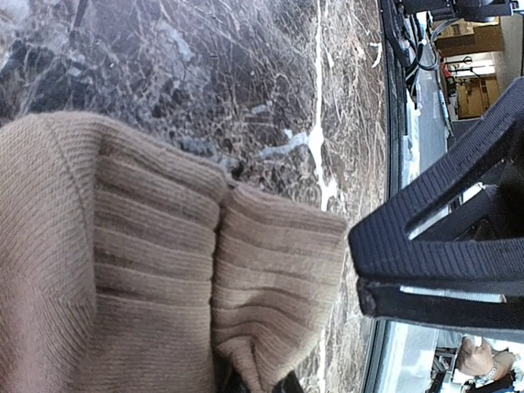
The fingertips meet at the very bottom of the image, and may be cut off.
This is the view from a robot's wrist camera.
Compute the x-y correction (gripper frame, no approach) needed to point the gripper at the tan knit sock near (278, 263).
0.4 centimetres right, 4.0 centimetres up
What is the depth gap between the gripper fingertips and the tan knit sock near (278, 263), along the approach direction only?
0.8 centimetres
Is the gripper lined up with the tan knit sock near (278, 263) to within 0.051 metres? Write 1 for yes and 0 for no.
1
